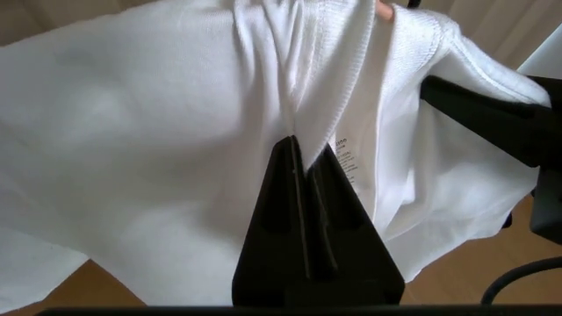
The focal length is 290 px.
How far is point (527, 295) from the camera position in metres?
1.22

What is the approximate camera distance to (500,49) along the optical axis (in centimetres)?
122.0

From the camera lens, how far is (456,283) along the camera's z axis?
1.25 meters

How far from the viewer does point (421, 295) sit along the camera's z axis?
4.015 feet

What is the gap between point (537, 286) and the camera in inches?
48.78

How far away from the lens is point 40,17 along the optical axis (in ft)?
1.86

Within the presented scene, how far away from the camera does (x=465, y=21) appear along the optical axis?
0.99 m

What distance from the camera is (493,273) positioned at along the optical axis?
4.157 ft

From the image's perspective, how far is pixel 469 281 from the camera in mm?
1254
